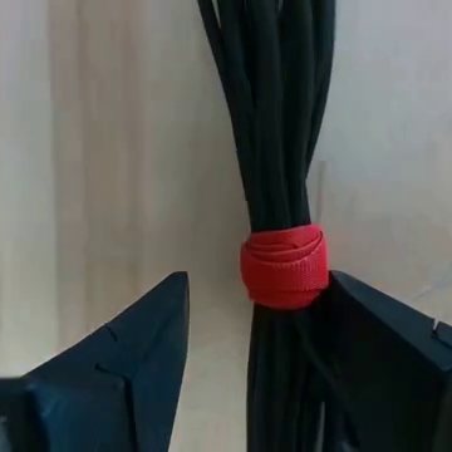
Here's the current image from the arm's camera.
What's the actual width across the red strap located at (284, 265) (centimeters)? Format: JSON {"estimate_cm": 2.2}
